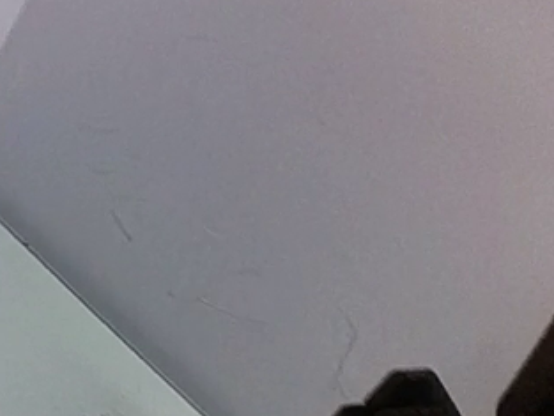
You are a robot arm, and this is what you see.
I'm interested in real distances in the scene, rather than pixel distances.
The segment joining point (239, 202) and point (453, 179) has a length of 25.3 centimetres.
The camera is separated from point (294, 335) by 73.3 centimetres.
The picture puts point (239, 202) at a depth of 72.3 centimetres.
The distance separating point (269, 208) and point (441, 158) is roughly 20.8 centimetres.
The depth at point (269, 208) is 71.4 centimetres.
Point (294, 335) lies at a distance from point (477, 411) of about 24.9 centimetres.
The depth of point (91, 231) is 77.5 centimetres.
